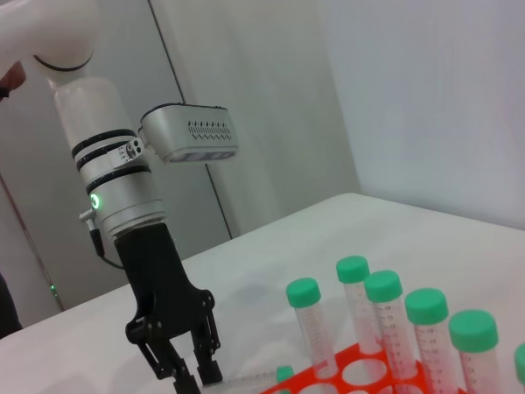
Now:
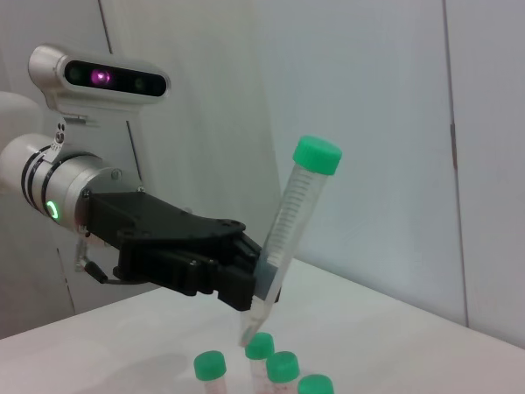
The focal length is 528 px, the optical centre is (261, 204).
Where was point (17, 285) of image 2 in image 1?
[96, 258]
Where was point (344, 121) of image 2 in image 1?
[408, 36]
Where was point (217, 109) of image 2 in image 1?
[265, 56]
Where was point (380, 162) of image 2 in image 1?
[453, 75]
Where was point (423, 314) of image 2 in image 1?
[517, 234]
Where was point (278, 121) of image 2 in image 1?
[334, 51]
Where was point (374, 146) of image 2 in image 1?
[445, 58]
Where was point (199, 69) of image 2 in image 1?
[241, 17]
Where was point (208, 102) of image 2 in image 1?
[255, 50]
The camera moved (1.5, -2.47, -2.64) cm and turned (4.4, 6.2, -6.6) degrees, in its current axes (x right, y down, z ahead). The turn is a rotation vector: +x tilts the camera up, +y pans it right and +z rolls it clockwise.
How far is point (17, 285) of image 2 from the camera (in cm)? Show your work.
Same point in image 1: (96, 258)
Lens distortion: small
Without the rotation = (96, 258) rotated by (-4.4, -6.2, 6.6) degrees = (21, 279)
Disparity in y = 279 - 285 = -6 px, too small to triangulate
Estimated depth ≈ 178.3 cm
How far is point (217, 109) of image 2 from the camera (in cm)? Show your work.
Same point in image 1: (265, 56)
Lens distortion: small
Without the rotation = (265, 56) rotated by (-4.4, -6.2, 6.6) degrees = (223, 97)
Disparity in y = 97 - 109 = -12 px
Pixels from centre = 97 - 204 = -107 px
Depth = (focal length · move down - pixels from centre · move ahead) / disparity = (528 · (-2.47) - (-107) · (-2.64)) / (-12) = (-1304.16 - 282.48) / (-12) = -1586.64 / (-12) = 132.2 cm
